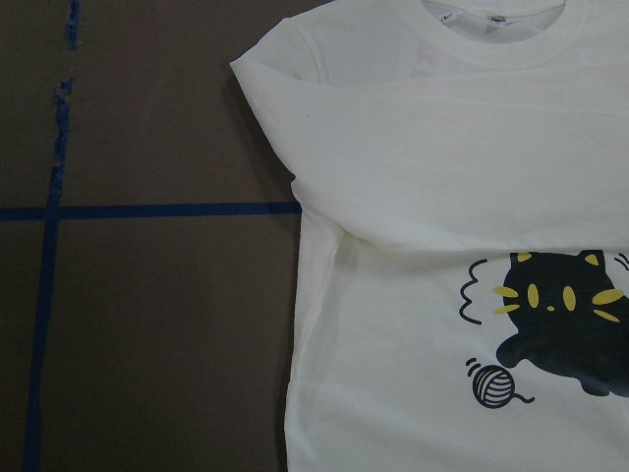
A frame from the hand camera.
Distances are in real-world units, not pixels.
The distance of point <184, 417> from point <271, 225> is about 0.151 m.
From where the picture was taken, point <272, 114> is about 0.381 m away.
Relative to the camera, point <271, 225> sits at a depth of 0.358 m.
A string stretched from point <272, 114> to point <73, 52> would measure 0.174 m.
